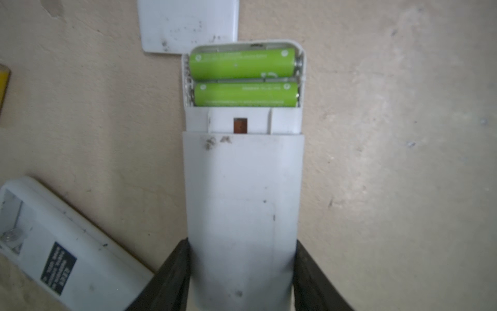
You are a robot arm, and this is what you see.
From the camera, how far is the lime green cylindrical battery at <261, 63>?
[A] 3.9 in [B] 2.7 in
[B]
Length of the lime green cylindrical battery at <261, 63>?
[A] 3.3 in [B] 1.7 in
[B]
